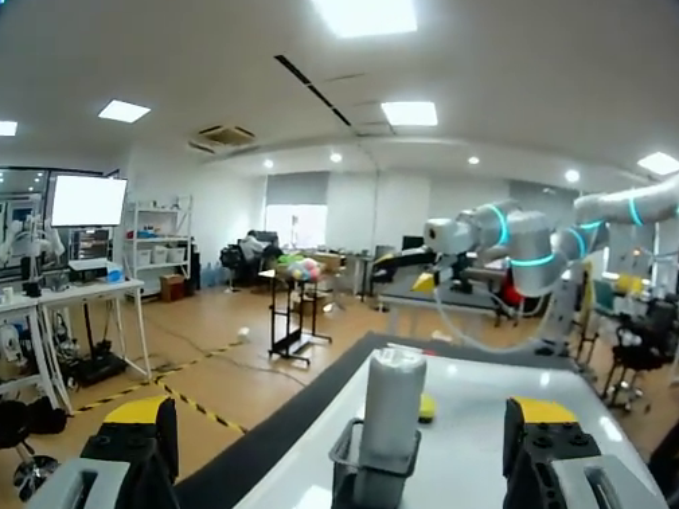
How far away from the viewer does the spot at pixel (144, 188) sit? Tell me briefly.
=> 3.76 m.
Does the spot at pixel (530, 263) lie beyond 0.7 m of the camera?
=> No.
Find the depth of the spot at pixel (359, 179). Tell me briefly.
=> Around 5.10 m.
